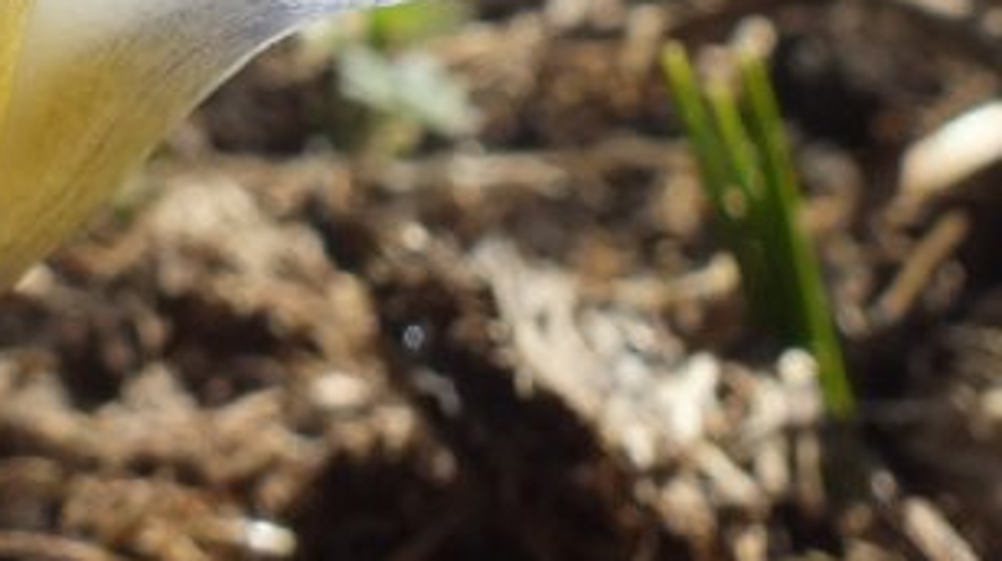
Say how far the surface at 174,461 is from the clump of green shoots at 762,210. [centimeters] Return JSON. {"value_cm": 3.7}
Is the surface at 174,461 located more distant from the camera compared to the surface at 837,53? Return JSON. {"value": false}
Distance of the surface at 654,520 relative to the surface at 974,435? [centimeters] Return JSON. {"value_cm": 2.4}
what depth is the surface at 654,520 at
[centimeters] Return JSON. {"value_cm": 19.9}
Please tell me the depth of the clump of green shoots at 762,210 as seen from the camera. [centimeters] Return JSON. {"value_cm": 20.8}
